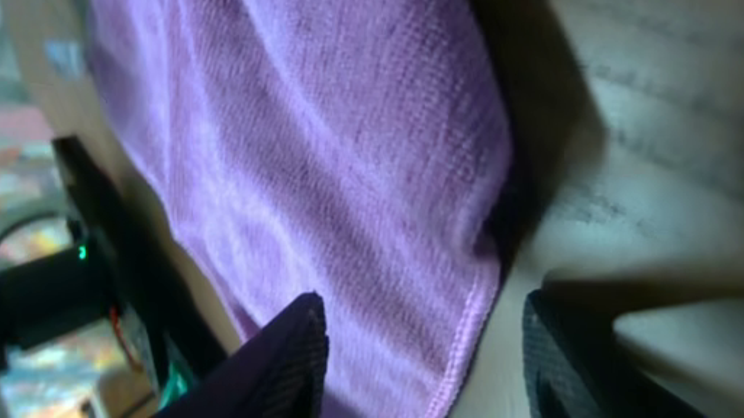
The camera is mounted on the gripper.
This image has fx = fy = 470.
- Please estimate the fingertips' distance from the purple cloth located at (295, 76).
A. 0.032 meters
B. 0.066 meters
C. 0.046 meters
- B
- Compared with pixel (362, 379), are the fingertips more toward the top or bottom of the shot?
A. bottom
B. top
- B
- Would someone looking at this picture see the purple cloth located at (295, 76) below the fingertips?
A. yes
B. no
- B
